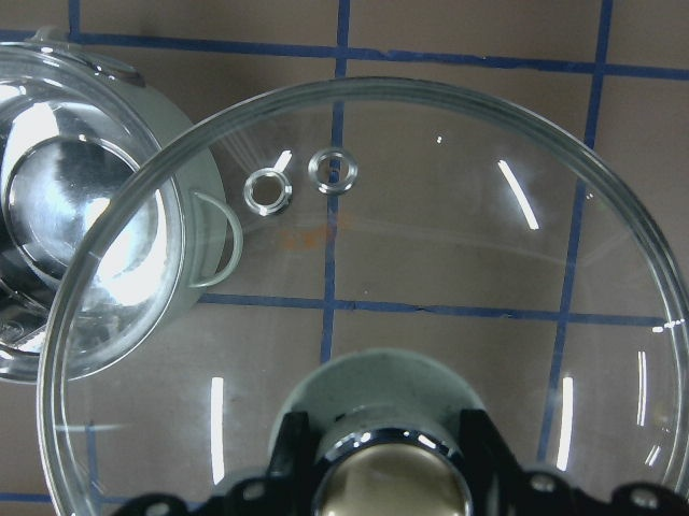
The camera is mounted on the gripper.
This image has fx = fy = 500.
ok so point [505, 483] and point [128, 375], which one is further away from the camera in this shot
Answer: point [128, 375]
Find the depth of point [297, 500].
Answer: 12.4 cm
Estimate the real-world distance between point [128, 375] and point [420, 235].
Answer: 32.6 cm
